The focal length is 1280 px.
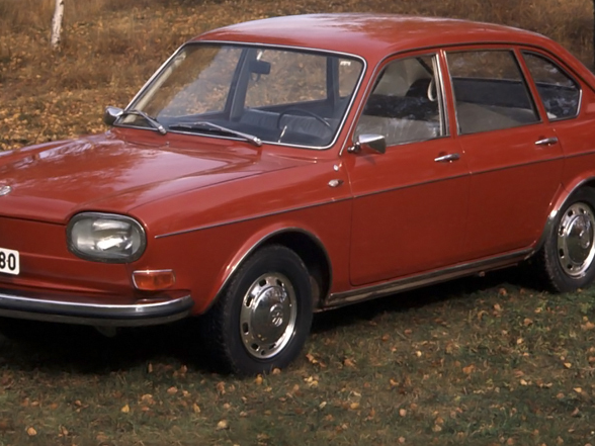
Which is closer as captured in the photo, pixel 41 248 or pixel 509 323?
pixel 41 248

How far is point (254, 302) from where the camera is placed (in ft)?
20.5

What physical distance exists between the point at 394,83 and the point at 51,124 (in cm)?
919

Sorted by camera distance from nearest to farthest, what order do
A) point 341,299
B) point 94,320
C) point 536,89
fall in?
point 94,320
point 341,299
point 536,89

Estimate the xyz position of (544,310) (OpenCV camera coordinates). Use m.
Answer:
(1.50, 0.53, 7.79)

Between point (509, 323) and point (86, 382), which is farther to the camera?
point (509, 323)

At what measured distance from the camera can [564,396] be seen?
20.5 feet

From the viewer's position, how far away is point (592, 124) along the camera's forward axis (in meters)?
8.23

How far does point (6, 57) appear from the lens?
70.4 feet

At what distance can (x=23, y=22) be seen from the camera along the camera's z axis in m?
24.6

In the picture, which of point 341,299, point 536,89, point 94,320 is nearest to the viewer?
point 94,320

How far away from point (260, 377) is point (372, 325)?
1.39m

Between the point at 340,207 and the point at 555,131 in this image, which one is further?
the point at 555,131

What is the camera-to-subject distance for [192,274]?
5901 millimetres

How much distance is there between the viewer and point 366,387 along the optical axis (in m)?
6.36

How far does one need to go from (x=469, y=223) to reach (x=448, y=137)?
0.51m

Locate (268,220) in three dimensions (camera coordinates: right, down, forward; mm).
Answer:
(-139, -10, 6202)

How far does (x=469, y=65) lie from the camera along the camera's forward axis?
7516 mm

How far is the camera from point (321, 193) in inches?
255

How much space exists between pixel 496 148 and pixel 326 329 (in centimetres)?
145

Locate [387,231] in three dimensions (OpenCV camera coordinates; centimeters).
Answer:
(48, 4, 687)

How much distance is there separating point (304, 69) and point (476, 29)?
128 cm

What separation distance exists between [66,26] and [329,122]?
18345 millimetres
